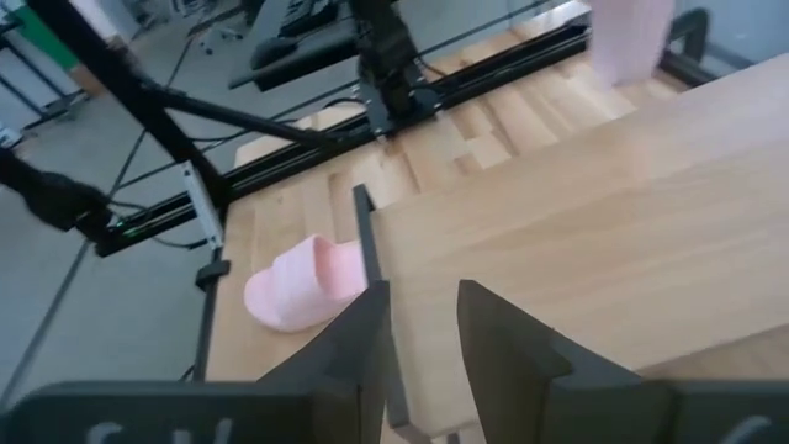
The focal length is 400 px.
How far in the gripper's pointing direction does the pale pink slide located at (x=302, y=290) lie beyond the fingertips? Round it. 12 in
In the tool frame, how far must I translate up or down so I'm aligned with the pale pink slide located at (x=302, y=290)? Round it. down by 7 in
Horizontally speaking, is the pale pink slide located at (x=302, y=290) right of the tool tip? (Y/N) N
